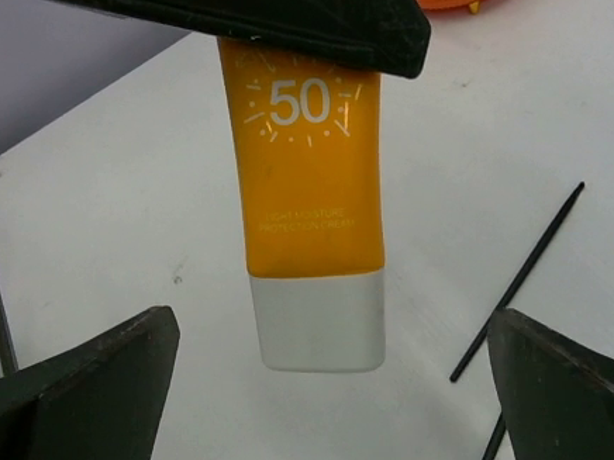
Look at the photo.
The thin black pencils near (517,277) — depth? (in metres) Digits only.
0.337

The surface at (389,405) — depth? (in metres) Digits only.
0.320

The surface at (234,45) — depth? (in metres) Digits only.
0.125

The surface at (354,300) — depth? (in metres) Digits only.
0.135

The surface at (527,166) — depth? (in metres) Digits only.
0.383

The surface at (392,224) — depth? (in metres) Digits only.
0.391

